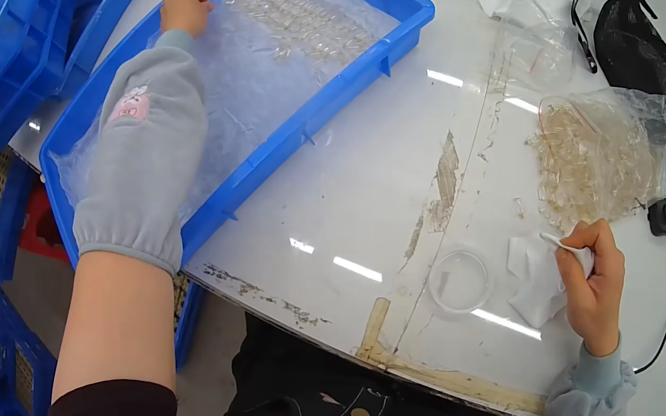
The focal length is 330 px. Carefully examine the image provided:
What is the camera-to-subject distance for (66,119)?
40.2 centimetres

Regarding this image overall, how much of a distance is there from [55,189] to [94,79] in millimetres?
192

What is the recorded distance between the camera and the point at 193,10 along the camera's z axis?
0.355 meters

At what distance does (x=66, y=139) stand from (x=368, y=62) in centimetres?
51.1

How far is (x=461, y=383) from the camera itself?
0.300m

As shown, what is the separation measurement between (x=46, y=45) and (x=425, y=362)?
75.7cm

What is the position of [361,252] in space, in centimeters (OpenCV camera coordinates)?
(3.1, 4.6, 34.5)

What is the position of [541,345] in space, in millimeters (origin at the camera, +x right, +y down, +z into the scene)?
(239, 150, 290)

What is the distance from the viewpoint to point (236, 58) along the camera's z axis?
412 millimetres

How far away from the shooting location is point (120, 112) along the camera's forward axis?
243 mm

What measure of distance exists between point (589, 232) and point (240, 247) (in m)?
0.366

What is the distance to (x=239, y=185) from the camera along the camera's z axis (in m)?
0.312

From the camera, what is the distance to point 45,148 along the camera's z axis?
1.288 feet

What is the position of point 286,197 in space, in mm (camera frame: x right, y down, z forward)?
(-53, -12, 373)

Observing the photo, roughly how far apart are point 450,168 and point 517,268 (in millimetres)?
133

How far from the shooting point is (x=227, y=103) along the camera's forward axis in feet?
1.307

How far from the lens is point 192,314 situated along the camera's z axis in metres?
1.056
